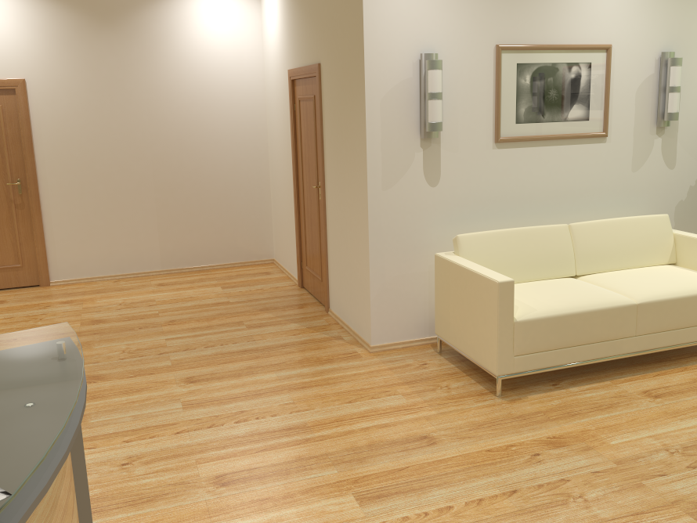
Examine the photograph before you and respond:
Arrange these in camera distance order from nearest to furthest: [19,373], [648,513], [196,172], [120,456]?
[19,373] → [648,513] → [120,456] → [196,172]

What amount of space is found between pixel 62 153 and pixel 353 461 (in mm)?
5068

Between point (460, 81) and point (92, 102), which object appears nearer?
point (460, 81)

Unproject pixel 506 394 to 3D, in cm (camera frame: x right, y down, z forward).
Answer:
(98, 83, 433)

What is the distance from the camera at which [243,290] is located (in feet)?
22.7

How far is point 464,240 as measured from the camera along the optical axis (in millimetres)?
4814

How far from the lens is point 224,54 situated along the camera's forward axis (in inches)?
292

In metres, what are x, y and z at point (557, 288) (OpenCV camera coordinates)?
(1.43, 0.18, 4.73)

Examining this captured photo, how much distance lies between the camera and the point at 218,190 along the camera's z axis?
771cm

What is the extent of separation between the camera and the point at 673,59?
5306 millimetres

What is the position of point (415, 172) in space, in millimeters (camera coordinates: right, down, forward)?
(478, -635, 4944)

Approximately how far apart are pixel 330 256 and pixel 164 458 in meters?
2.57

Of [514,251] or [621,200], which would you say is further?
[621,200]

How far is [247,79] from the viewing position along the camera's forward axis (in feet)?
24.8

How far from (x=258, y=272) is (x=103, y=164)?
1.97 m

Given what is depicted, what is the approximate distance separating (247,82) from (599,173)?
3.94 m

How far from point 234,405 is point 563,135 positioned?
3.13 m

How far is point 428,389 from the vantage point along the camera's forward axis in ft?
14.6

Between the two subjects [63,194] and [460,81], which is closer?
[460,81]

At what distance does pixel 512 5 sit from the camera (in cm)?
492

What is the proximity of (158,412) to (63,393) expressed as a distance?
2.63m

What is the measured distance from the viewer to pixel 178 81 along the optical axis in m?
7.33

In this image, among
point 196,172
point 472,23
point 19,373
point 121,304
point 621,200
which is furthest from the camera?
point 196,172
